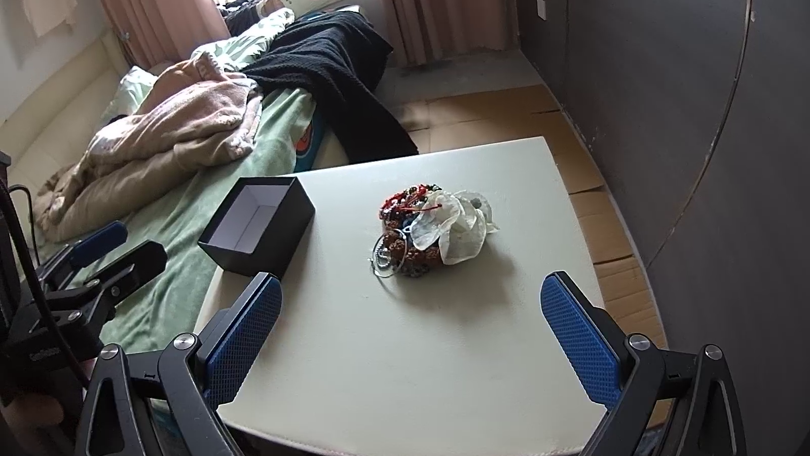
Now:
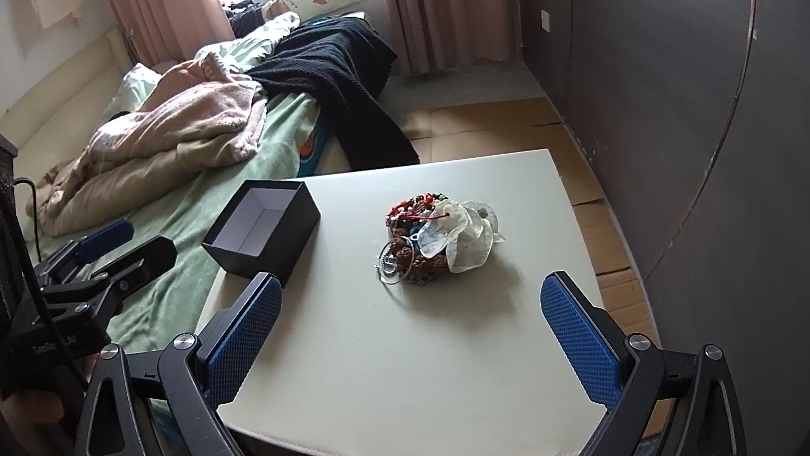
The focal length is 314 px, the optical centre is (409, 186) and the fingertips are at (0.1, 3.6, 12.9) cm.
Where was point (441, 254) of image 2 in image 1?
[434, 246]
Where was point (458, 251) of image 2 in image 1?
[451, 242]
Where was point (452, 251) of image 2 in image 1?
[445, 242]
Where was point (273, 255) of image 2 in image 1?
[268, 251]
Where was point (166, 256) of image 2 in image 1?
[155, 261]
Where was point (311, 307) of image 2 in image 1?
[307, 301]
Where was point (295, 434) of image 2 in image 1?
[292, 431]
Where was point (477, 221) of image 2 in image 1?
[470, 211]
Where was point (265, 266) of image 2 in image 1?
[261, 263]
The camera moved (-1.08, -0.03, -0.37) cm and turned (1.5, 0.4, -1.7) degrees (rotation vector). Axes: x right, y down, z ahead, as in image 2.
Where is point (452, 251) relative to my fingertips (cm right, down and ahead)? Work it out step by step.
Same point in image 1: (445, 242)
Lens distortion: too large to triangulate
Depth ~ 27.4 cm
Right of the camera = (x - centre x) * depth / focal length = (452 - 409) * 27.4 / 314 = 3.8 cm
Down from the camera = (y - centre y) * depth / focal length = (251 - 186) * 27.4 / 314 = 5.7 cm
From the fingertips = (right, down, depth) - fingertips = (3.8, 5.7, 27.4) - (0.1, 3.6, 12.9) = (3.7, 2.1, 14.5) cm
Between the fingers? no
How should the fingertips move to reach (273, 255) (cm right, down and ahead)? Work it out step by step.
Same point in image 1: (268, 251)
Lens distortion: too large to triangulate
Depth ~ 30.2 cm
Right of the camera ~ -14.3 cm
Down from the camera ~ 7.3 cm
From the fingertips = (right, down, depth) - fingertips = (-14.3, 7.3, 30.2) - (0.1, 3.6, 12.9) = (-14.4, 3.7, 17.3) cm
Between the fingers? no
